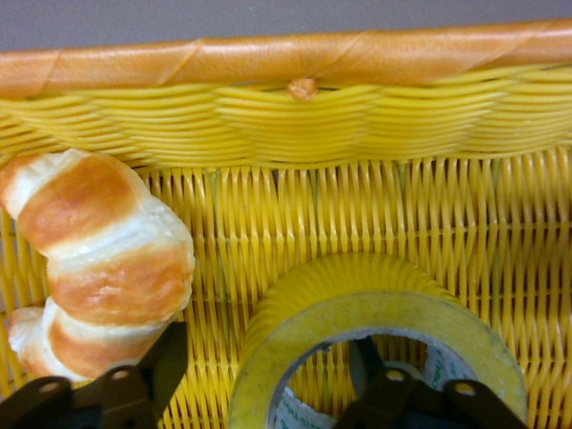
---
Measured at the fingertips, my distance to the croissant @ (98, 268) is 84 millimeters.
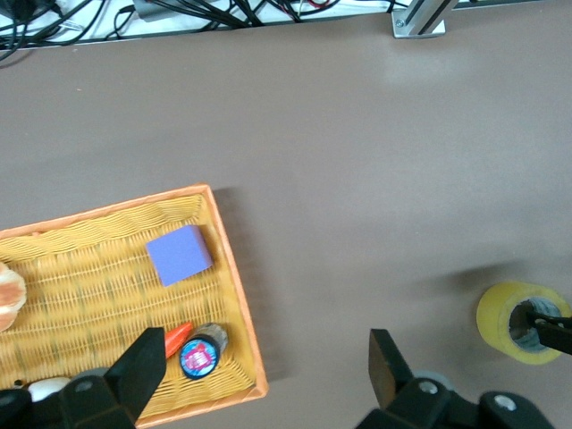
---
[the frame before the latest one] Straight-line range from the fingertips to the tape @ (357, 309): 63 millimeters.
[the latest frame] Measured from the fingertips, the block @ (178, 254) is 299 millimeters away.
